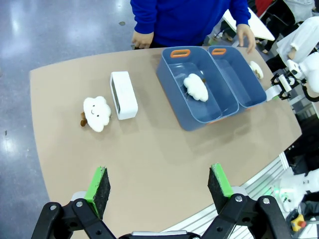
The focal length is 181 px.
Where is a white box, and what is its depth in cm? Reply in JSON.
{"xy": [123, 95], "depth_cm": 47.2}
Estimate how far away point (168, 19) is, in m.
0.658
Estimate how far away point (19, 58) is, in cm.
133.2
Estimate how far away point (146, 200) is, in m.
0.453
